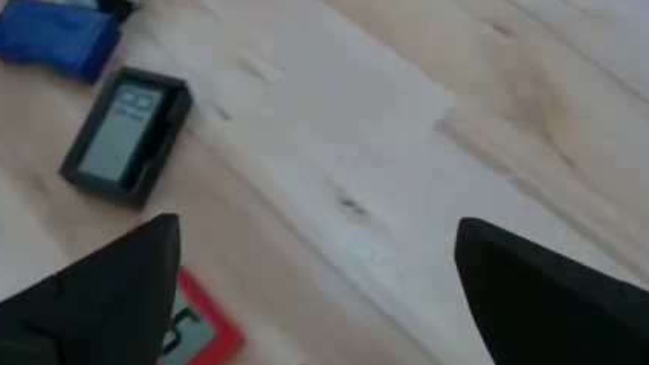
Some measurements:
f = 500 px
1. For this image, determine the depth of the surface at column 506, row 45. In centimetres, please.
24.5
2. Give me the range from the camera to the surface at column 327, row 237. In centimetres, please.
20.9
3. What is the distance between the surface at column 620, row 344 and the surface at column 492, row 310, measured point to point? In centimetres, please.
3.0
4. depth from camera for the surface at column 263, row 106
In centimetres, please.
23.3
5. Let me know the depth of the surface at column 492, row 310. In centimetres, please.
9.7
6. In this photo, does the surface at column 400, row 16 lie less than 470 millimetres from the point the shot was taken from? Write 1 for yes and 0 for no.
1
